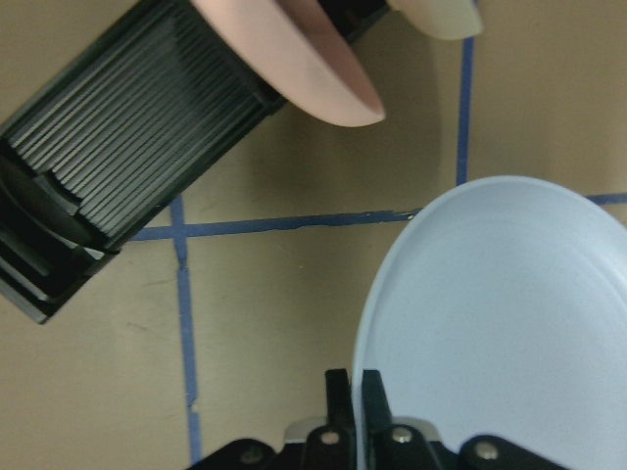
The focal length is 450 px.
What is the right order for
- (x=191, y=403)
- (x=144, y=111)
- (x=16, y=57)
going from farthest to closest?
(x=191, y=403) > (x=16, y=57) > (x=144, y=111)

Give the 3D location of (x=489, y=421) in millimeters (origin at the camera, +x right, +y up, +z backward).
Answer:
(75, -82, -198)

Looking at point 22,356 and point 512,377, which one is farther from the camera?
point 22,356

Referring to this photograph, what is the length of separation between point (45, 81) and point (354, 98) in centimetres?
22.7

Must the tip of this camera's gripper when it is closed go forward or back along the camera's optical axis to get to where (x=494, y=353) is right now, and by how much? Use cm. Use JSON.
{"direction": "forward", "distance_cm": 3.9}

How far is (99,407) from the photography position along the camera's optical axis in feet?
1.214

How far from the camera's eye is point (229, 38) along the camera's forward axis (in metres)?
0.173

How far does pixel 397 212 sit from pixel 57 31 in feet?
0.921

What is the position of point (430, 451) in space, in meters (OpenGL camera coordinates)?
(0.027, -0.052, -0.108)

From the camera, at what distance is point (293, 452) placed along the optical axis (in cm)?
11.4

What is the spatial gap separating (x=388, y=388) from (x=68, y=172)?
214mm

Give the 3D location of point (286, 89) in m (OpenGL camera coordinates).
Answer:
(-0.013, 0.062, -0.193)

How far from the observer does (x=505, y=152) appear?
38.8 cm

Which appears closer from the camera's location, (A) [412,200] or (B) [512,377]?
(B) [512,377]

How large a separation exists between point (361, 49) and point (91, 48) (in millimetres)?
189

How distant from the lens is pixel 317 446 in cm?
11.0

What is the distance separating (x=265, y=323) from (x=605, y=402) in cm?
24.7

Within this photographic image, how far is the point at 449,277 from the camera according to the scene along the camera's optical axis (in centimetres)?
19.4

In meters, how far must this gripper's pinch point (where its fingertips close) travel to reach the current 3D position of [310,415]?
0.270

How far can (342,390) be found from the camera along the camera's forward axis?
0.465ft

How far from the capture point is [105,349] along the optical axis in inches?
14.20

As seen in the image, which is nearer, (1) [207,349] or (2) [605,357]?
(2) [605,357]

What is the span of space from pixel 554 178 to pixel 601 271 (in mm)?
221

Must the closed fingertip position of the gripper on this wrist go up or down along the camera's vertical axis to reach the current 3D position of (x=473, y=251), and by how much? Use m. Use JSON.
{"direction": "up", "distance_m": 0.051}

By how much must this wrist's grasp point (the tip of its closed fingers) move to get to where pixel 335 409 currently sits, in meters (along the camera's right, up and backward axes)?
(-0.007, 0.008, 0.030)

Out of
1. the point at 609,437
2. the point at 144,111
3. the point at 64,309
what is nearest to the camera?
the point at 609,437

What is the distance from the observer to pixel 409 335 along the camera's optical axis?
0.190 metres
